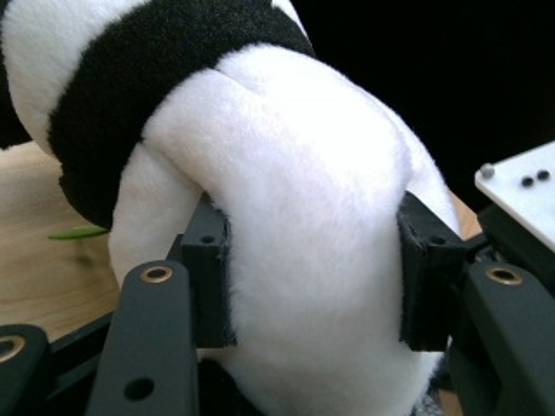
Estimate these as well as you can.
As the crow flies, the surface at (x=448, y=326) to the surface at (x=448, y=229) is 21 millimeters.
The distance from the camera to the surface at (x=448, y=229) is 83 millimeters.
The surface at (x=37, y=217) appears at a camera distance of 203 millimeters.
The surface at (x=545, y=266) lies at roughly 157 millimeters from the camera.
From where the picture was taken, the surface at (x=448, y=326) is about 80 millimeters away.
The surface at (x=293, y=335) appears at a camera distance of 84 millimeters.
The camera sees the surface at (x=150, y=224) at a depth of 99 millimeters.
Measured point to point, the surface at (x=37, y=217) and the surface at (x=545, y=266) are 248 millimeters apart.
